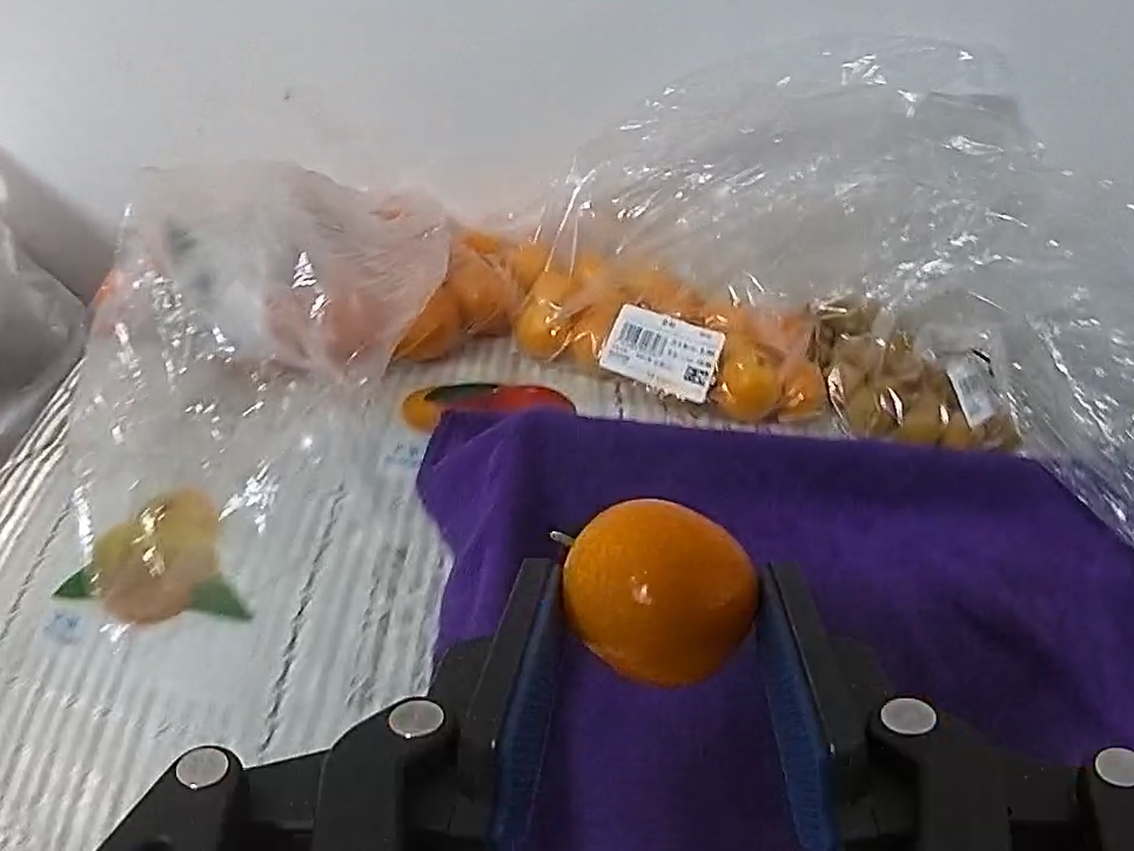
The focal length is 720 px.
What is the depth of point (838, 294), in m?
0.403
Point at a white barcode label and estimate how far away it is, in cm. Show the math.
Position in the image: (668, 353)
Edge pixels: (606, 335), (716, 373)
Span in the image = sqrt((716 - 606)^2 + (373 - 335)^2) = 116 px
Real span: about 6.0 cm
Distance from the camera = focal length * real span / span in the image = 720 * 6.0 / 116 = 37.2 cm
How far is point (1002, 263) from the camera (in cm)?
36.4
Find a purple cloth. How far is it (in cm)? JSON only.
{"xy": [905, 558], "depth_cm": 30.8}
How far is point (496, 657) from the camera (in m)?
0.089
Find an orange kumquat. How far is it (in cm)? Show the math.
Position in the image: (658, 590)
Edge pixels: (590, 521), (728, 659)
Span in the image = sqrt((728 - 590)^2 + (659 - 521)^2) = 195 px
Real span: about 3.1 cm
Distance from the camera = focal length * real span / span in the image = 720 * 3.1 / 195 = 11.4 cm
